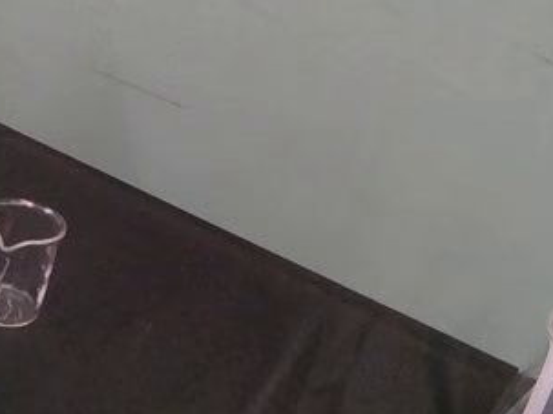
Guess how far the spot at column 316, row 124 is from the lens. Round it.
Approx. 75 cm

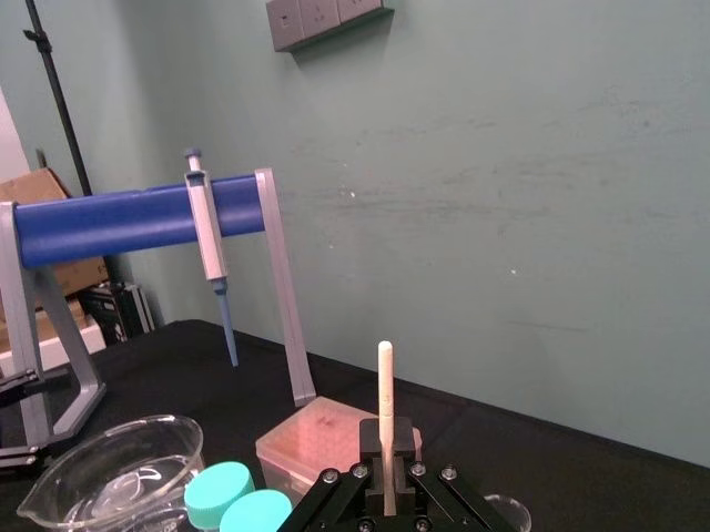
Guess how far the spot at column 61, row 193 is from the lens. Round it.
Approx. 159 cm

